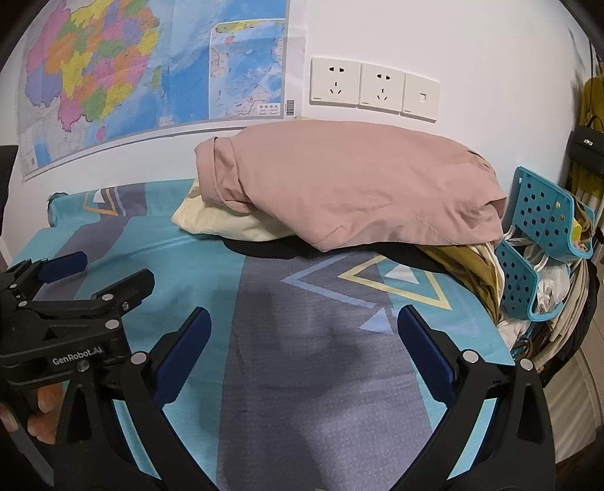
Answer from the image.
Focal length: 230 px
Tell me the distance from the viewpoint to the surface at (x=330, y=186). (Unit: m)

0.254 metres

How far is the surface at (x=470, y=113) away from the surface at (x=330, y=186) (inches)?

15.1 inches

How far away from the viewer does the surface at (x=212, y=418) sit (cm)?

12.8 centimetres

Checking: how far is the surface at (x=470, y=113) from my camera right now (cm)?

33.2 centimetres

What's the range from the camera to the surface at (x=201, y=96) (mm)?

315 millimetres

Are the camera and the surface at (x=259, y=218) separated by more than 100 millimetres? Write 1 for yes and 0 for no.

1

